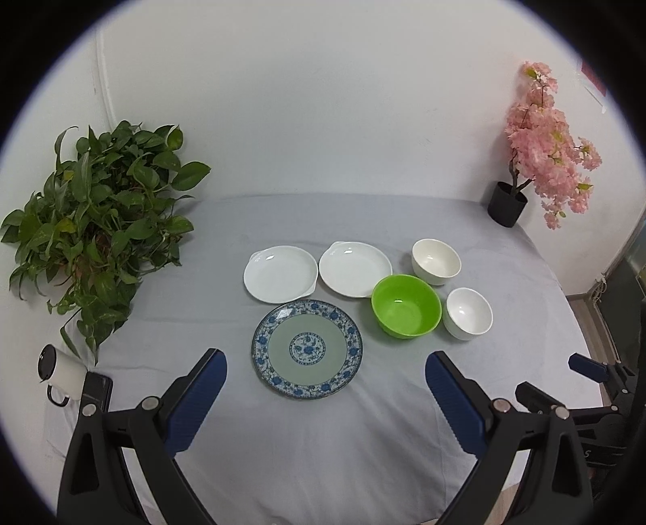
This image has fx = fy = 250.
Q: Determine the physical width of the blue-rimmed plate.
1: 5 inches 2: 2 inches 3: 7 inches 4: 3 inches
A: 3
